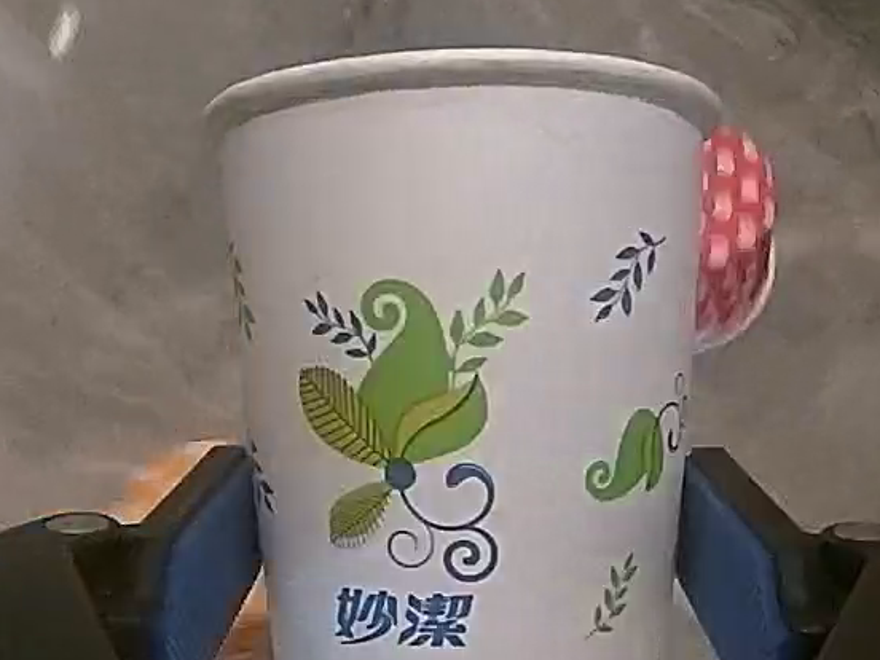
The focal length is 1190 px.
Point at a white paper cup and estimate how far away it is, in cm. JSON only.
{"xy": [459, 235], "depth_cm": 11.3}
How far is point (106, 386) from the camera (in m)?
0.251
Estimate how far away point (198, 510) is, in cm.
11.5
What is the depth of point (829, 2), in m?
0.321
